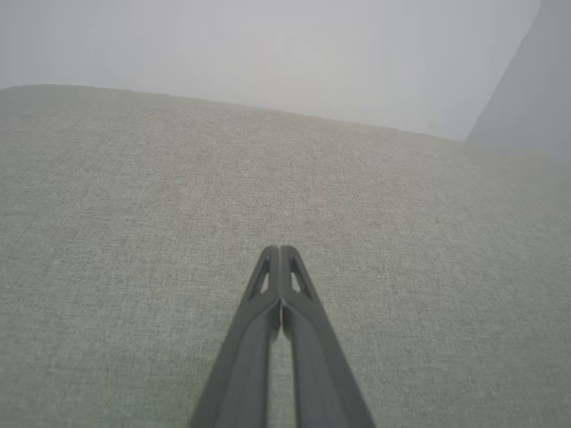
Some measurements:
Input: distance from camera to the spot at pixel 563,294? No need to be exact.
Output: Close to 0.23 m.
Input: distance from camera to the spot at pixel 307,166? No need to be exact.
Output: Close to 0.30 m.
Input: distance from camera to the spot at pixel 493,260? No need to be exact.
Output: Close to 0.24 m.
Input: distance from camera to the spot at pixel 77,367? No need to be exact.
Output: Close to 0.15 m.
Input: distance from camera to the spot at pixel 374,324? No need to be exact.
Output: Close to 0.19 m.
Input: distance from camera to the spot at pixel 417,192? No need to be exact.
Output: Close to 0.29 m.
